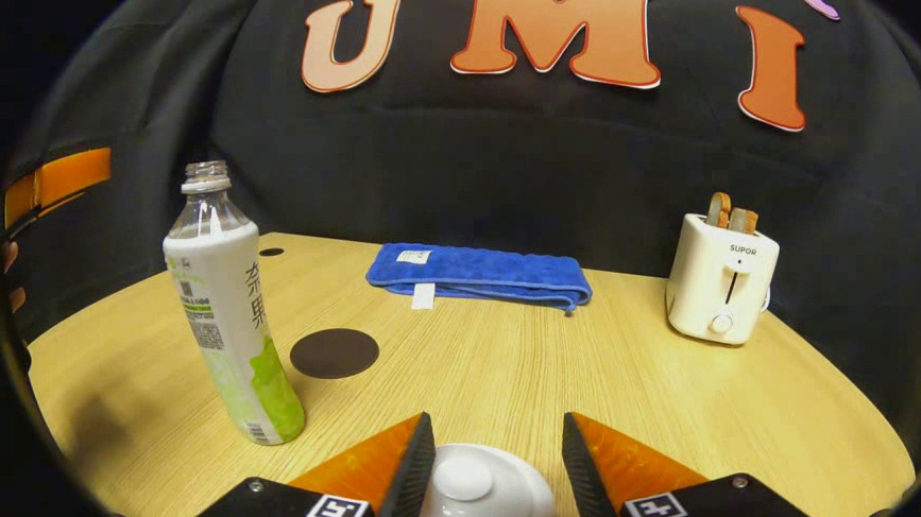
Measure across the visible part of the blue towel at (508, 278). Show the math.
Physical size ≈ 37.3 cm
Opposite edges: (374, 262), (590, 288)
Size in pixels = √((590 − 374)² + (288 − 262)²) = 218 px
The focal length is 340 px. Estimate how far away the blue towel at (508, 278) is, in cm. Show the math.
Distance = focal length × physical size / size in pixels = 340 × 37.3 / 218 = 58.2 cm
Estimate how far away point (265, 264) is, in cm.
57.6
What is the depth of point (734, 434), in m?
0.212
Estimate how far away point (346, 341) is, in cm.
35.2
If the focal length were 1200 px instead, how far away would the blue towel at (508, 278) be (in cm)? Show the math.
Distance = focal length × physical size / size in pixels = 1200 × 37.3 / 218 = 205.3 cm
